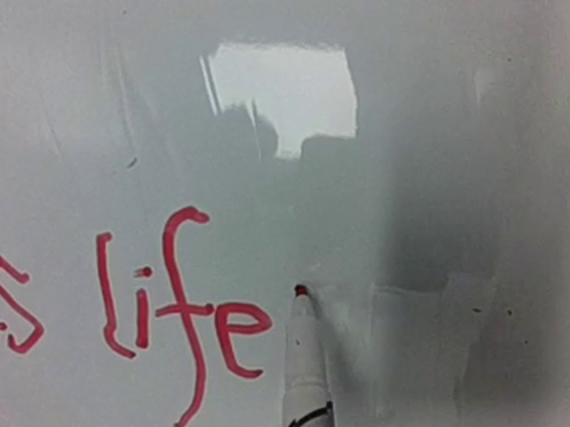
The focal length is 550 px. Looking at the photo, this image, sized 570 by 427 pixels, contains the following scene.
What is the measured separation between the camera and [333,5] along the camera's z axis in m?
0.113

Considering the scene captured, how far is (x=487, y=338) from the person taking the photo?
132 millimetres

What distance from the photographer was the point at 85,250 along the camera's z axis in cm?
14.7

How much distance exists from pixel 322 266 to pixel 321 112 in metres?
0.038

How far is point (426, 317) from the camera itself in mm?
134

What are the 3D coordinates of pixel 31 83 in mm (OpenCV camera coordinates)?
(-67, -34, 134)

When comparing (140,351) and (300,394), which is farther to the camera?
(140,351)

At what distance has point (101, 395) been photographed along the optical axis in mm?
165

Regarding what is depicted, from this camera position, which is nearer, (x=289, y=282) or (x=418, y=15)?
(x=418, y=15)

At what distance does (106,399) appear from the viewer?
16.5cm

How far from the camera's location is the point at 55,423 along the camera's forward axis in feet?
0.575

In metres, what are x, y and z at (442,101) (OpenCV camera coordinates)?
(0.034, -0.025, 0.116)

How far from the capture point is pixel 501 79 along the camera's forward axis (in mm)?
111

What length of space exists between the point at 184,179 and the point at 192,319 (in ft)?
0.130

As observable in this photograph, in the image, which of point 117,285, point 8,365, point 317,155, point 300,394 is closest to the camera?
point 300,394

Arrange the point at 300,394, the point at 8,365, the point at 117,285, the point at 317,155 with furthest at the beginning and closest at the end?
1. the point at 8,365
2. the point at 117,285
3. the point at 317,155
4. the point at 300,394

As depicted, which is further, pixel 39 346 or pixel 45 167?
pixel 39 346

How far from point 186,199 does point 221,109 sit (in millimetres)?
25

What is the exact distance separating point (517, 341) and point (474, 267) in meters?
0.025

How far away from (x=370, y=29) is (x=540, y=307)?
0.079 m

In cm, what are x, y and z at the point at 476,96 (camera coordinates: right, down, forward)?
(4.1, -2.6, 11.3)

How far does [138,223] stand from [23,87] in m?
0.049

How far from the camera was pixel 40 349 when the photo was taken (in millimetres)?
164
